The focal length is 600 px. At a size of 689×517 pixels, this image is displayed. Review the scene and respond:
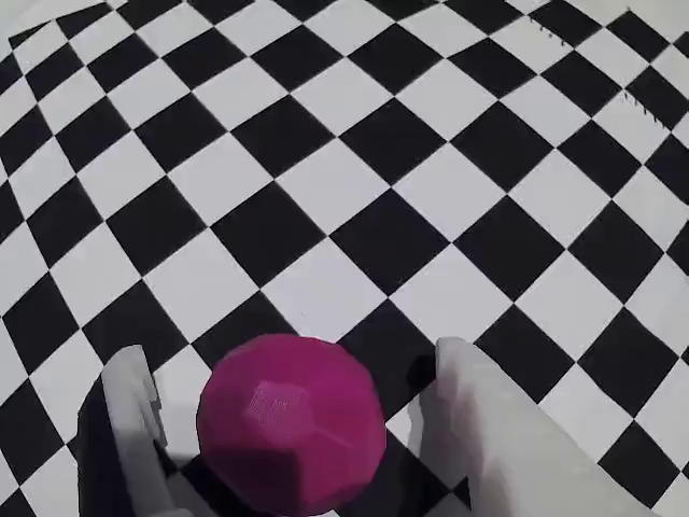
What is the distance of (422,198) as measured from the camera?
140 mm

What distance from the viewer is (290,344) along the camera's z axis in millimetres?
96

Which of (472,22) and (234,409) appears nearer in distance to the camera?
(234,409)

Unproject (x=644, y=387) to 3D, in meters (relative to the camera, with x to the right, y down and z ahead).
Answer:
(0.060, 0.031, 0.122)

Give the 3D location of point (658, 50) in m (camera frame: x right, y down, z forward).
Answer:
(0.094, -0.070, 0.172)

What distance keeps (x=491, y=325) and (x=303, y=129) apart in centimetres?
6.7

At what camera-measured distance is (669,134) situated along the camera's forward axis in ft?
0.509

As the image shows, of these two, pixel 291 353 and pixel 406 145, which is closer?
pixel 291 353

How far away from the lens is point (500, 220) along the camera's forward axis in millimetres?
139

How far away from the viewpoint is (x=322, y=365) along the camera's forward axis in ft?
0.307

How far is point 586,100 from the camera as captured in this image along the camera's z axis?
0.517 feet

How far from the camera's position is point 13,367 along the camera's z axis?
0.374ft

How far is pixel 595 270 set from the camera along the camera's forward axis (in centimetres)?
13.4

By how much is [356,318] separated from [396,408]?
0.022 metres

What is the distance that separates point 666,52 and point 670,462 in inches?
5.34

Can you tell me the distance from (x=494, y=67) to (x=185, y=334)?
110 mm

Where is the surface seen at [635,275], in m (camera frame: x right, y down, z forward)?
(0.061, 0.005, 0.134)

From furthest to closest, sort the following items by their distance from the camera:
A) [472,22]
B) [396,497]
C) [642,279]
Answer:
[472,22], [642,279], [396,497]

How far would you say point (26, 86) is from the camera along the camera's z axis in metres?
0.152

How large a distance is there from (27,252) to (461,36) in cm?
13.9

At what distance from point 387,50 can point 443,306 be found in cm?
7.7

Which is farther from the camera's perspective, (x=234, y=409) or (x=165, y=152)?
(x=165, y=152)

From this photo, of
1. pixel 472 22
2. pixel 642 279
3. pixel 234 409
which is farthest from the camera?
pixel 472 22
